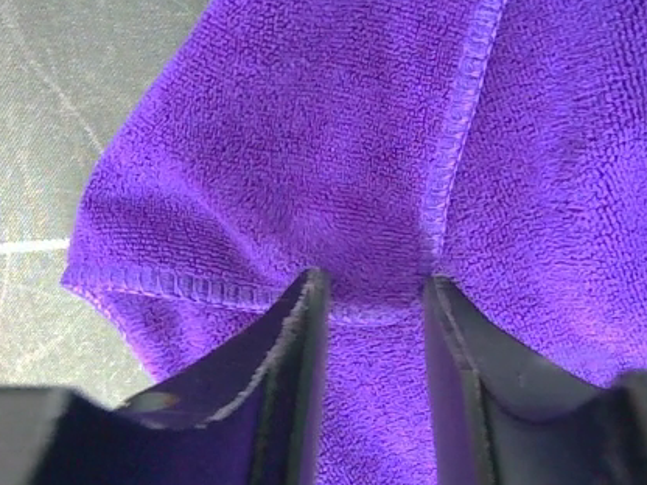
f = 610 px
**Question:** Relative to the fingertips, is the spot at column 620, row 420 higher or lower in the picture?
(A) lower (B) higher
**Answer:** (A)

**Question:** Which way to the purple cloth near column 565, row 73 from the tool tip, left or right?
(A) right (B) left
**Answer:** (A)

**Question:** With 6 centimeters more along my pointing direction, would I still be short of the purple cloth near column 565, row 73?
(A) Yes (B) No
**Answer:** (B)

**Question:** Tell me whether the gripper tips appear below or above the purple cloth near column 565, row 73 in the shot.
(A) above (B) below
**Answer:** (B)

